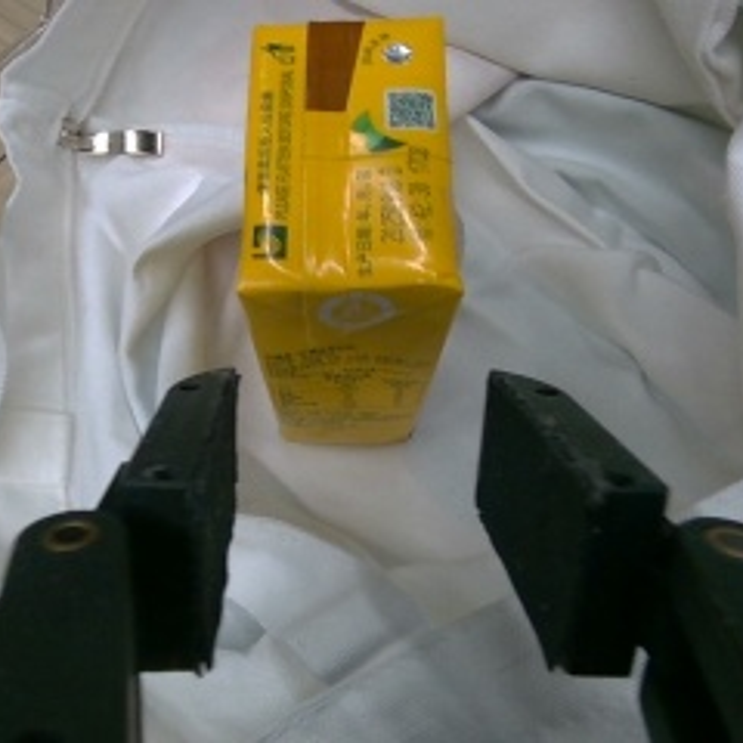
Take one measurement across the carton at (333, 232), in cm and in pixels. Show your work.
True size ≈ 3.8 cm
Opposite edges: (243, 232), (456, 232)
Size in the image = 456 - 243 = 213 px
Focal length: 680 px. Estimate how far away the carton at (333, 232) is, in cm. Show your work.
Depth = focal length × true size / size in the image = 680 × 3.8 / 213 = 12.1 cm
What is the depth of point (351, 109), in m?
0.129
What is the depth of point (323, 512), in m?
0.207
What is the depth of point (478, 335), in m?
0.220
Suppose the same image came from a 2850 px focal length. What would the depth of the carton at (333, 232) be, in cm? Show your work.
Depth = focal length × true size / size in the image = 2850 × 3.8 / 213 = 50.8 cm
